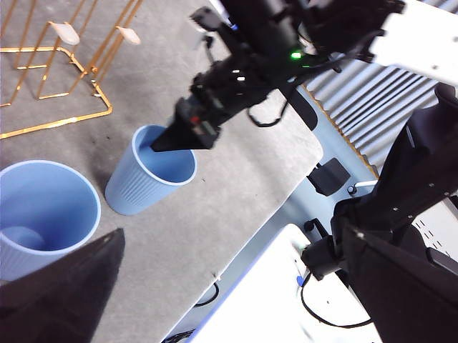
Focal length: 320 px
Query: Horizontal alignment with the rack located at (59, 95) requires moving which way, left or right? Reply in plain English.
Result: Left, no doubt.
Query: Determine the vertical component, in the gripper camera image, of the rack located at (59, 95)'s offset from the gripper's pointing line. Roughly is fine. Reply in plain English.
Result: Nudge it 12 mm up.
Query: How much distance separates the camera from the rack located at (59, 95)? Roughly is fine. Reply in plain English.
Result: It's roughly 457 mm from the lens.
